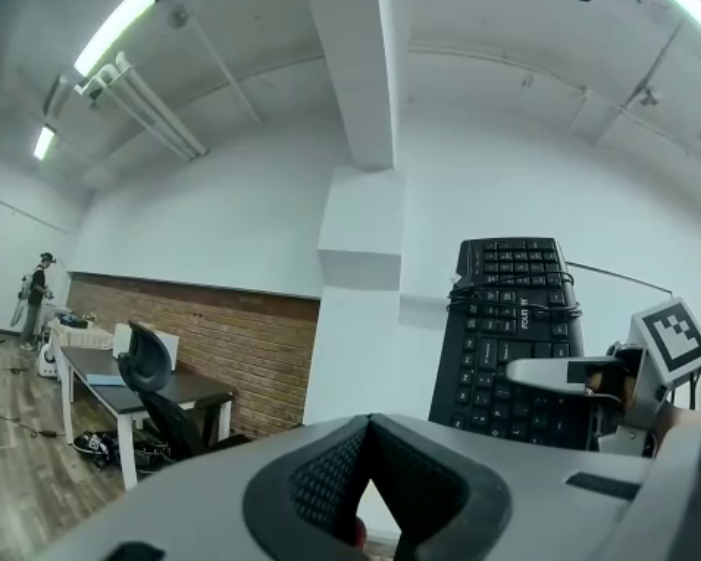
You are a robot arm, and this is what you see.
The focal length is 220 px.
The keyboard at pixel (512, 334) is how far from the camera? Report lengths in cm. I'd say 20.5 cm.
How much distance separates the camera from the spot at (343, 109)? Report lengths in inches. Depth: 35.2 in.
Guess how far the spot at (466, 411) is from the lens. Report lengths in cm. Roughly 18.5 cm.
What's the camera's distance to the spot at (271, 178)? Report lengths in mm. Approximately 1670 mm.
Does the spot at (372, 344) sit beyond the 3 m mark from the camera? No.
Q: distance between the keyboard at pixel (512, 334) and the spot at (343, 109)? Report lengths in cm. Close to 110.4 cm.
